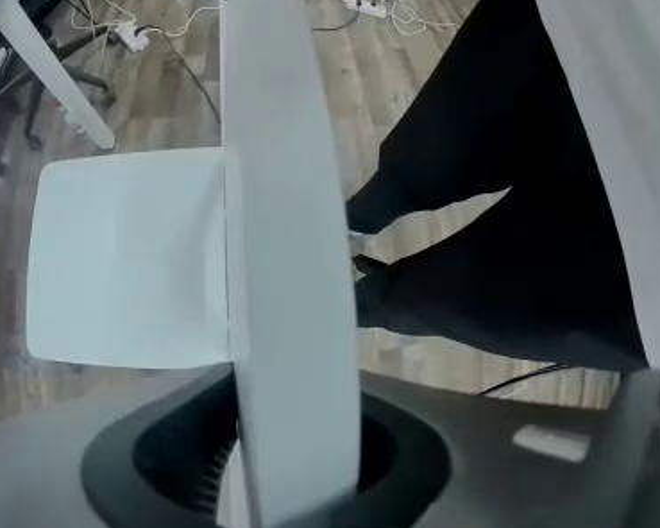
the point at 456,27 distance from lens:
135.4 cm.
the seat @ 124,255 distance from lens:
36.2 cm.
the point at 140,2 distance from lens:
78.8 cm.
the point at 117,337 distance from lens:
35.7 cm.
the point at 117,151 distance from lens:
73.4 cm.
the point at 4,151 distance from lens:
55.0 cm.
